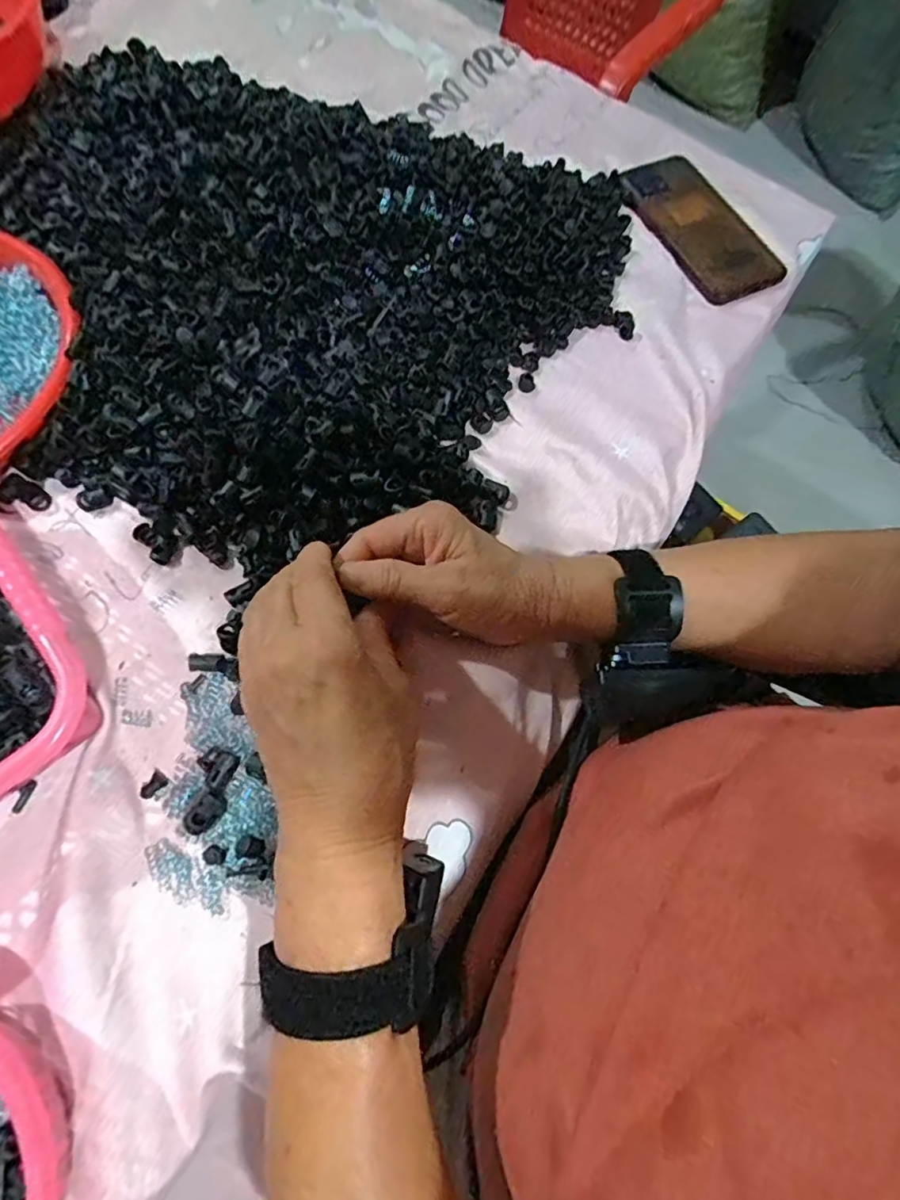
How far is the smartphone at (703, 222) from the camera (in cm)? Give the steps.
Opposite edges: (639, 165), (755, 294)
True span across the line of sight: about 15.3 cm
Span in pixels = sqrt((755 - 639)^2 + (294 - 165)^2) = 173 px
Focal length: about 540 px
Distance from the camera = focal length * true span / span in pixels = 540 * 15.3 / 173 = 47.8 cm
